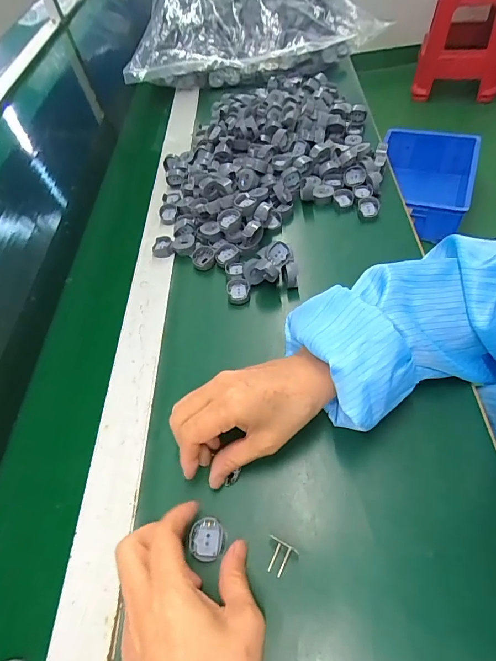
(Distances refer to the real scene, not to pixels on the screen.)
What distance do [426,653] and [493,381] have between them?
0.226 m

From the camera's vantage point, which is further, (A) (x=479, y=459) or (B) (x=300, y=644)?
(A) (x=479, y=459)

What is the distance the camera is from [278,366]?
1.034ft

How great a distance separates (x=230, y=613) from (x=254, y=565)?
55 mm

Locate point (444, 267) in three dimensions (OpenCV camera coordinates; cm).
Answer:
(17.4, -5.6, 34.2)

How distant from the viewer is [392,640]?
26.0cm

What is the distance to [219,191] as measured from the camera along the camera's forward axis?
1.661ft

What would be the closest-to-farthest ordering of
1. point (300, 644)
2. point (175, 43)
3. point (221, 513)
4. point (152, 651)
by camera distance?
1. point (152, 651)
2. point (300, 644)
3. point (221, 513)
4. point (175, 43)

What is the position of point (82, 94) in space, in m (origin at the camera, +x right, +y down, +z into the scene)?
(-0.567, -0.807, 1.319)

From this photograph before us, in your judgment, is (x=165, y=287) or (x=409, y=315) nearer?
(x=409, y=315)

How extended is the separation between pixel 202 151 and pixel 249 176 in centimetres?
11.7

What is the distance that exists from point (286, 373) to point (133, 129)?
2.433ft

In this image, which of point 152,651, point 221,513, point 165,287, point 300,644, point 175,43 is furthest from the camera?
point 175,43

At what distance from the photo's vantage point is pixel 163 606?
0.220 meters

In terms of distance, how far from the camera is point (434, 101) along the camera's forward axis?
1939 millimetres

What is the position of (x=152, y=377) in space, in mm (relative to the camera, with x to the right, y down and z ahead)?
(-96, 48, 389)

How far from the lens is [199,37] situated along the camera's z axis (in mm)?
701

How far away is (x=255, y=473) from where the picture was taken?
1.064ft

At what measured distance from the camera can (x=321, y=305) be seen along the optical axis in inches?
12.77

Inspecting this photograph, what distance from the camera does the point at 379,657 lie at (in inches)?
10.01

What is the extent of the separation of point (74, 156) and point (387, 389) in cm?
170.5

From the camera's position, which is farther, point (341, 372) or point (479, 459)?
point (479, 459)

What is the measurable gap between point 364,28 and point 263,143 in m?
0.353
